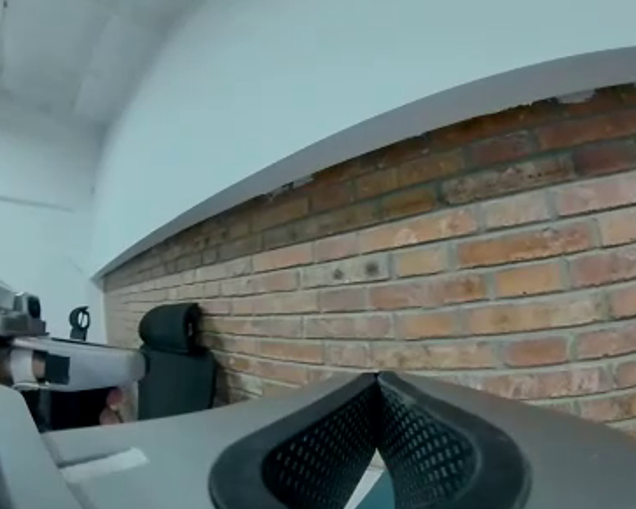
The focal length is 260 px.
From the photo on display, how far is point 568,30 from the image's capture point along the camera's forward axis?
175 millimetres

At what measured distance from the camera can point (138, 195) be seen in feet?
3.76

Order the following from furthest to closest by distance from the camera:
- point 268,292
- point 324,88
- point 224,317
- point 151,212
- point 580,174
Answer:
1. point 151,212
2. point 224,317
3. point 268,292
4. point 324,88
5. point 580,174

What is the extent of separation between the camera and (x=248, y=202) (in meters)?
0.78

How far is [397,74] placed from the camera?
1.118ft

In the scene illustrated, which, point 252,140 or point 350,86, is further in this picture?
point 252,140

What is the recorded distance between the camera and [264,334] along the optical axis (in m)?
0.71

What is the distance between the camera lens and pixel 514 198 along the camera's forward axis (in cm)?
34.0

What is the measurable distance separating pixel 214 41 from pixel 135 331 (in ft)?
5.32

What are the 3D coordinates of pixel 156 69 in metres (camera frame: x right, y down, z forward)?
(-1.068, -1.124, 1.372)

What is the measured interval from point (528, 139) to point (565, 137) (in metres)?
0.06

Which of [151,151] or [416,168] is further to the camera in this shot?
[151,151]

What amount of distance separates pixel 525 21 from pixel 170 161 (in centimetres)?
105.9

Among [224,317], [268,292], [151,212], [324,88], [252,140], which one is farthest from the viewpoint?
[151,212]

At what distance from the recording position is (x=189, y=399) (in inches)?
30.04

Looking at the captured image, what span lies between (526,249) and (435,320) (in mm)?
196

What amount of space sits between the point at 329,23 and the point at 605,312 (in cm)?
73.8

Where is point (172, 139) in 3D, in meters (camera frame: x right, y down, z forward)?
(-0.563, -0.421, 0.916)

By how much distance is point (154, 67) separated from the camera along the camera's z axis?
1430 millimetres

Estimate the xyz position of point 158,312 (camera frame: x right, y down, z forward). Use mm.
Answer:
(-596, 212, 933)

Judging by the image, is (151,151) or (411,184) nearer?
(411,184)

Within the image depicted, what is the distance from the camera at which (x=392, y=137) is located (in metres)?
0.42

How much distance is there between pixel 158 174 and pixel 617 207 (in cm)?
132.9
